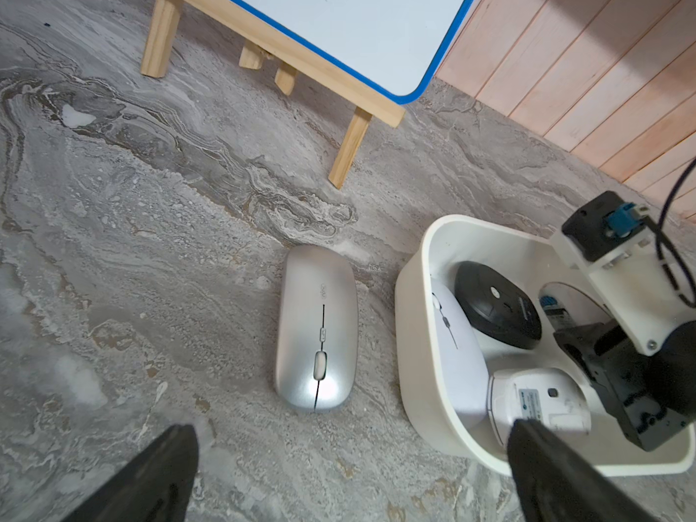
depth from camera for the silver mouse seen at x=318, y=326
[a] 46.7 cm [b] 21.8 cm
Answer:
b
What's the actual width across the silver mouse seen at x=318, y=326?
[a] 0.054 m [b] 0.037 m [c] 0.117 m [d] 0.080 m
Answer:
a
